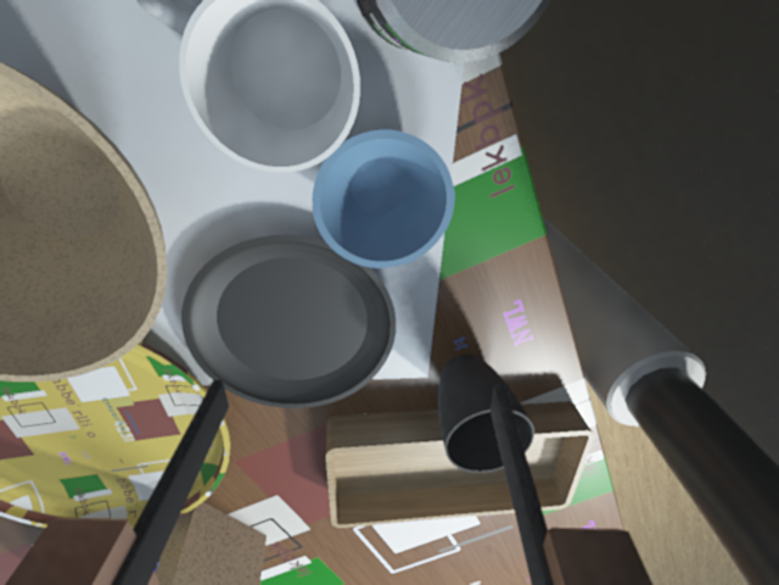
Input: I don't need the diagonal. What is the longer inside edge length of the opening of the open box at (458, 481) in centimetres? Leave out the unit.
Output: 22.9
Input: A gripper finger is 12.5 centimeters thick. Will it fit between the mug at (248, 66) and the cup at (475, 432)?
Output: Yes
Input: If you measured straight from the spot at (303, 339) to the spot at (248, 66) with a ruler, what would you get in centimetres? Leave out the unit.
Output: 19.2
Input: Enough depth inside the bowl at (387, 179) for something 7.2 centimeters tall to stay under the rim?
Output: No
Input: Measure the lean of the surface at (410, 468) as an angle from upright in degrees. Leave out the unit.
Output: 90
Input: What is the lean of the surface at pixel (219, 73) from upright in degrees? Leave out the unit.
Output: 5
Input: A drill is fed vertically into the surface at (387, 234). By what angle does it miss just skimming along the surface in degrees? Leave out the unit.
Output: 31
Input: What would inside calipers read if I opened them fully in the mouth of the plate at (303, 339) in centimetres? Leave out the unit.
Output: 14.8
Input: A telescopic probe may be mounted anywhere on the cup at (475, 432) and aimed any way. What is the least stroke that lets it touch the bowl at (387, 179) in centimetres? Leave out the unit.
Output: 11.2
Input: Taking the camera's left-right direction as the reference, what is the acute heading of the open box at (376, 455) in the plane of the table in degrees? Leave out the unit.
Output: 1
